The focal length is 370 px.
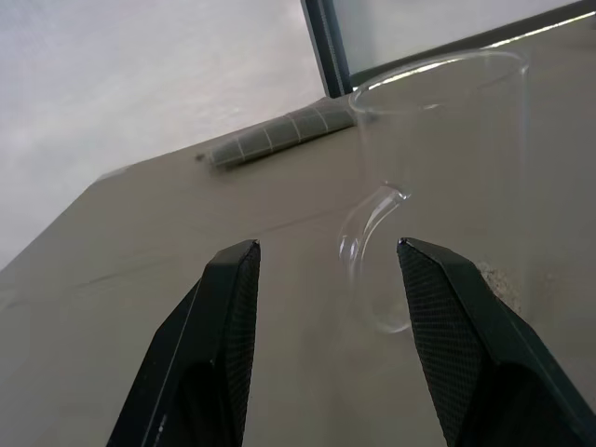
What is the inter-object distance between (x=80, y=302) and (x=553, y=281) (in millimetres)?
353

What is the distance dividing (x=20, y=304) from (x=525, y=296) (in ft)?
1.411

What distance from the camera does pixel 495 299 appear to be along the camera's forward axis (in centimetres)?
6.7

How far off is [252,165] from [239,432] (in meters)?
0.446

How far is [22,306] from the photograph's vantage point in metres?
0.352

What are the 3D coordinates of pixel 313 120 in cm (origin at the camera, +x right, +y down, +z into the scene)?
(1.9, -14.0, 49.7)

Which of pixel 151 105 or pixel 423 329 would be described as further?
pixel 151 105

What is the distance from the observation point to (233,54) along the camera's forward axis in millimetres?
790

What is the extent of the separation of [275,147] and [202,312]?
0.442m

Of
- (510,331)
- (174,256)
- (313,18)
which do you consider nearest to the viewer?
(510,331)

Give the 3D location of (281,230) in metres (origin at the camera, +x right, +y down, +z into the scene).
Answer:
(-0.015, 0.005, 0.311)

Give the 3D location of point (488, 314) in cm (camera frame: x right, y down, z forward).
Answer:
(3.3, 1.6, 6.4)

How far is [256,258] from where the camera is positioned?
96mm

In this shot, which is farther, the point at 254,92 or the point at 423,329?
the point at 254,92

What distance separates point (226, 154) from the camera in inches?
19.24

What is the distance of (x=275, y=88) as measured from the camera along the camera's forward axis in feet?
2.698

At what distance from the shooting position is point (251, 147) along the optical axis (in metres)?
0.489

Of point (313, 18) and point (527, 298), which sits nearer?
point (527, 298)

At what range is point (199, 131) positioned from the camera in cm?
84.0

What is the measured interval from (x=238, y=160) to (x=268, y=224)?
0.191 meters

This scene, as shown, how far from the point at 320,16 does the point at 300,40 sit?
6.4 cm

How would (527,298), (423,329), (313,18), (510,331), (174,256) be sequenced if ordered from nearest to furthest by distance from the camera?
(510,331) < (423,329) < (527,298) < (174,256) < (313,18)

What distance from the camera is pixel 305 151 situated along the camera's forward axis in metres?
0.478
